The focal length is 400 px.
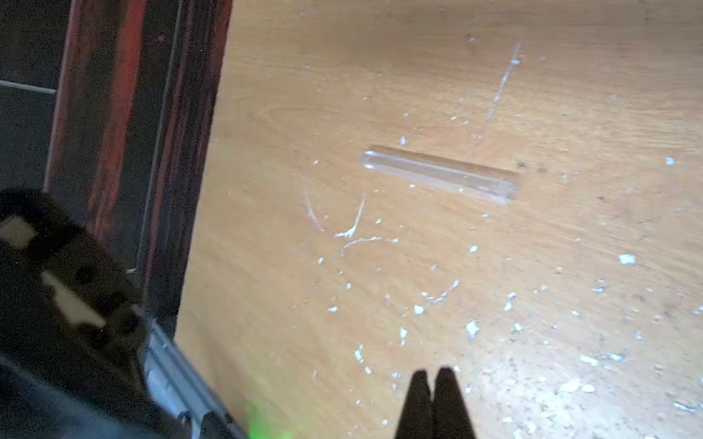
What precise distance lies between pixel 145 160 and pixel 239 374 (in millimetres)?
325

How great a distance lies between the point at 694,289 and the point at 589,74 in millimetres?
127

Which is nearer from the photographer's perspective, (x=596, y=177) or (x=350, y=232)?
(x=596, y=177)

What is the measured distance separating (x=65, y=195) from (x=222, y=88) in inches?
9.41

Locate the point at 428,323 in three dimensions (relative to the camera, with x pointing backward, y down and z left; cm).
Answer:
(-31.5, 7.5, -6.2)

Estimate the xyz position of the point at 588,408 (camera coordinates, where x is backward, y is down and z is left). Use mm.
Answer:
(-227, 104, -141)

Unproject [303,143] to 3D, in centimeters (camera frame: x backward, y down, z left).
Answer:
(-43.7, -7.8, 4.8)

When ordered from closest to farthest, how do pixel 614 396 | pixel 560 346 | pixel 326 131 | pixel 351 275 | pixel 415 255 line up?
pixel 614 396 → pixel 560 346 → pixel 415 255 → pixel 351 275 → pixel 326 131

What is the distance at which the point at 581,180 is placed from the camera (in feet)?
0.734

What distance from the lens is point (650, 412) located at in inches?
7.97

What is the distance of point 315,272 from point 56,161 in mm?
395

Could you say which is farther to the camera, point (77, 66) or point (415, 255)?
point (77, 66)

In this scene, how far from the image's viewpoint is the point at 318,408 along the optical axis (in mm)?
418

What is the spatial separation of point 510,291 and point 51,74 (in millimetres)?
594

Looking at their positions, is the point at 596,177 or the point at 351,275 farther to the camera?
the point at 351,275

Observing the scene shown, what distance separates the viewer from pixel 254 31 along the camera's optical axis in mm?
516

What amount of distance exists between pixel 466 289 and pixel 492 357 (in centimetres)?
4.5

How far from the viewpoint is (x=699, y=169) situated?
178 mm

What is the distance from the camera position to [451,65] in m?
0.294

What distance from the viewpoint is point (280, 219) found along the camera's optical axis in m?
0.468

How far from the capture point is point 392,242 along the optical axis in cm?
34.2

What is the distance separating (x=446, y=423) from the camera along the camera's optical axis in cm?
7.8

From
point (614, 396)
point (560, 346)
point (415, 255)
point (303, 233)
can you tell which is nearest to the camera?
point (614, 396)
